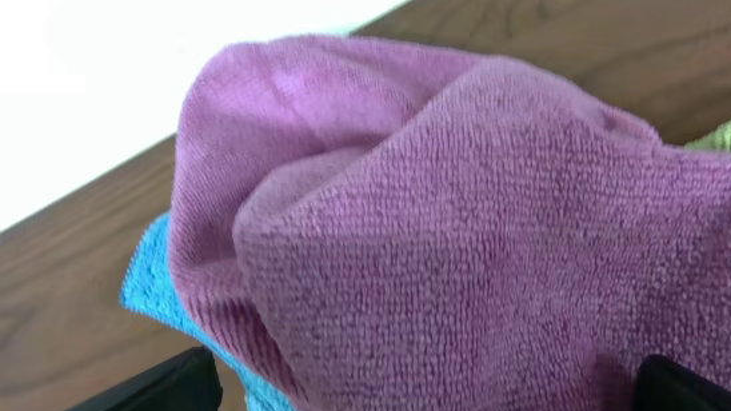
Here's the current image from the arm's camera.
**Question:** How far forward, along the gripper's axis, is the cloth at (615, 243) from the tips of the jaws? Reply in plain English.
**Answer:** In the gripper's forward direction, the gap from the tips to the cloth at (615, 243) measures 0.019 metres.

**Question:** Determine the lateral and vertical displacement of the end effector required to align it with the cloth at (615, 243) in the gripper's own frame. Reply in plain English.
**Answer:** To line the gripper up with the cloth at (615, 243) in its own frame, it should move 0.045 metres to the right and 0.026 metres up.

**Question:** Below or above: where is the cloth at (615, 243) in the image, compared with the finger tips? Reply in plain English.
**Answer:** The cloth at (615, 243) appears above the finger tips in the image.

